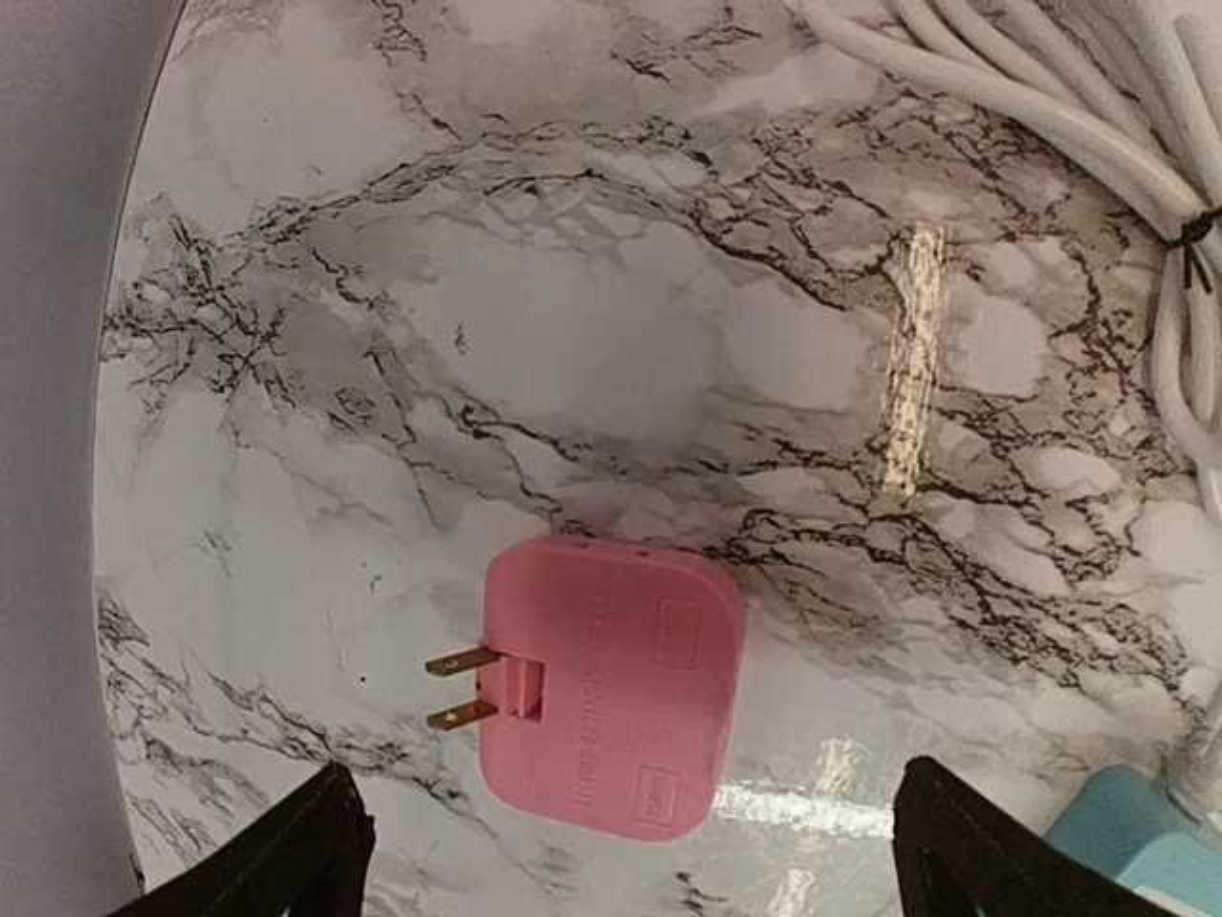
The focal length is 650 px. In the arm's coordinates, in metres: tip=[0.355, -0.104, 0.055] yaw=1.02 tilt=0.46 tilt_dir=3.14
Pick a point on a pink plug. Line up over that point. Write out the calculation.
Pink plug: pixel (602, 690)
Spot straight below the gripper: (668, 727)
Error right in the picture ~ -0.014 m
Error up in the picture ~ 0.008 m
Picture right, in the arm's axes = (cos(yaw), sin(yaw)) = (cos(1.02), sin(1.02)) = (0.523, 0.852)
Picture up, in the arm's axes = (-sin(yaw), cos(yaw)) = (-0.852, 0.523)
Move = error right * picture right + error up * picture up = -0.014 * (0.523, 0.852) + 0.008 * (-0.852, 0.523) = (-0.014, -0.008) m
Goal = tip + move = (0.355, -0.104) + (-0.014, -0.008) = (0.341, -0.112) m
Length of the move = sqrt((-0.014)**2 + (-0.008)**2) = 0.016 m
Lined up before moving (within 0.02 m)? 0.016 < 0.02, so yes
